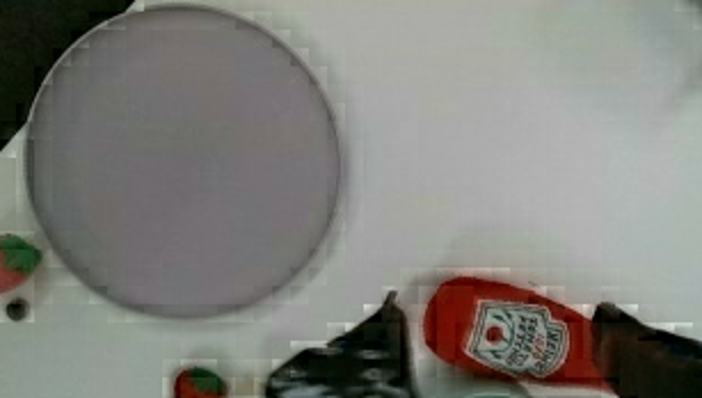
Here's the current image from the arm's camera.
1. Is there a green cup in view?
Nope
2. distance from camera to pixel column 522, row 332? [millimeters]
497 millimeters
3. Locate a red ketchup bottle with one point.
column 508, row 339
